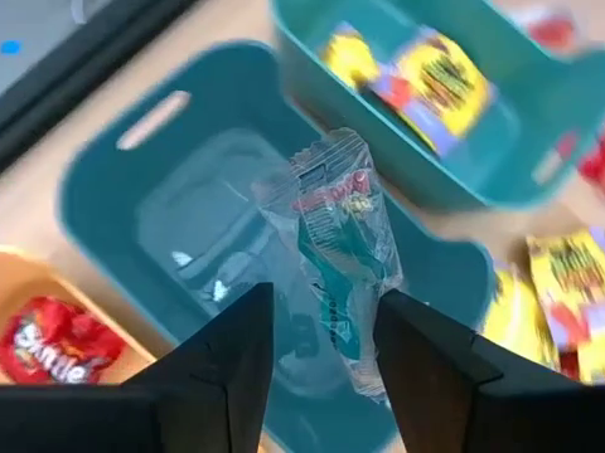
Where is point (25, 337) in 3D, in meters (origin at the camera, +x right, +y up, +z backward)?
(-0.156, -0.063, -0.224)

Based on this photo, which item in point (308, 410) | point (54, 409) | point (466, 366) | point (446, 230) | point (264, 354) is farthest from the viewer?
point (446, 230)

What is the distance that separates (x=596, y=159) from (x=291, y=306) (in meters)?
0.269

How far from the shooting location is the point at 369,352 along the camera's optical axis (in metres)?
0.108

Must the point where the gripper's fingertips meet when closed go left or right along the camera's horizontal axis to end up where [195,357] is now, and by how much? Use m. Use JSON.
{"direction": "left", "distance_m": 0.024}

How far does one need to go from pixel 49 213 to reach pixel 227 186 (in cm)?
11.6

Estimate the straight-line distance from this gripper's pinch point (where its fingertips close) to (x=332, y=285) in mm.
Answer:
5

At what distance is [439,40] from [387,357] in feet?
0.960

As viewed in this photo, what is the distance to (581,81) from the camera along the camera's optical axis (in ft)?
0.895

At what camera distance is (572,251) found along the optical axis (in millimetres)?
299

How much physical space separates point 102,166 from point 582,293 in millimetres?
319

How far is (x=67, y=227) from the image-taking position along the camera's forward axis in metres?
0.185

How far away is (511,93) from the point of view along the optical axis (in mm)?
319

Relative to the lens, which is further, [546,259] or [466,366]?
[546,259]

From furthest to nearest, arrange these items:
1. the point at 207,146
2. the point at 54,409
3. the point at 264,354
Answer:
the point at 207,146 → the point at 264,354 → the point at 54,409

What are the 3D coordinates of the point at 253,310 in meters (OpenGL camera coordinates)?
(-0.010, -0.018, -0.086)

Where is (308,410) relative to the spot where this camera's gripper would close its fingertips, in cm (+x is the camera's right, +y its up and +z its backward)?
(-0.4, -8.9, -13.0)

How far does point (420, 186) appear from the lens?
0.259 meters

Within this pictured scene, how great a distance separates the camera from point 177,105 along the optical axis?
22.8 centimetres

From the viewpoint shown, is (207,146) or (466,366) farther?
(207,146)

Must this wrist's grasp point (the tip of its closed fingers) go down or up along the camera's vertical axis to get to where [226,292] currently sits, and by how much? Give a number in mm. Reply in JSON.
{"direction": "down", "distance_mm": 23}

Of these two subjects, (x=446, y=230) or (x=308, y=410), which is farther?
(x=446, y=230)

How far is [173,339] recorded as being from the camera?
7.30 inches

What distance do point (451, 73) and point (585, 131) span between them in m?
0.102

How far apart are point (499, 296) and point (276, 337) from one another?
0.155 meters

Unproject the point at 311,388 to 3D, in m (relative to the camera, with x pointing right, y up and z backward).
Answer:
(0.006, -0.103, -0.259)

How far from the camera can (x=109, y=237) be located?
0.221 metres
